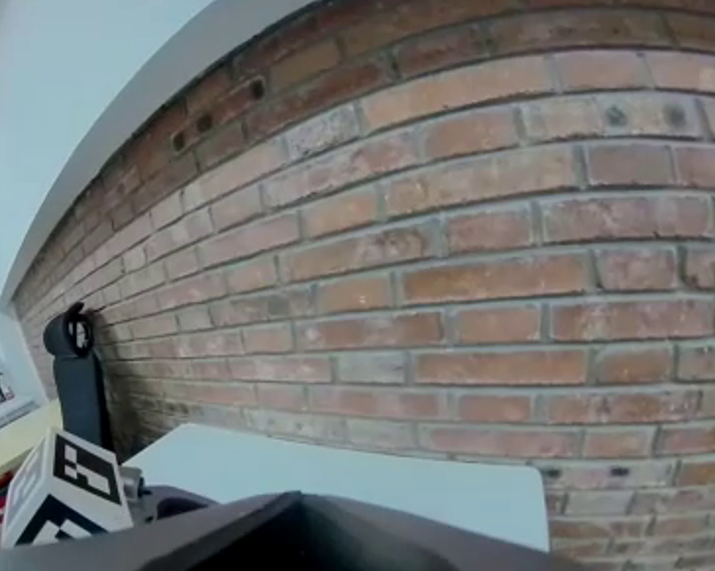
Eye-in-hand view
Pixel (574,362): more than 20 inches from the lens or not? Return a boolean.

false

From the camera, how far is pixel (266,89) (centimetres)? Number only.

41.4

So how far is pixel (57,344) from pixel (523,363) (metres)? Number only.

1.143

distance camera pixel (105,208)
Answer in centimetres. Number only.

60.8

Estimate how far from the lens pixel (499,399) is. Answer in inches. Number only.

14.3

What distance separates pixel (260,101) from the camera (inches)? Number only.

16.6

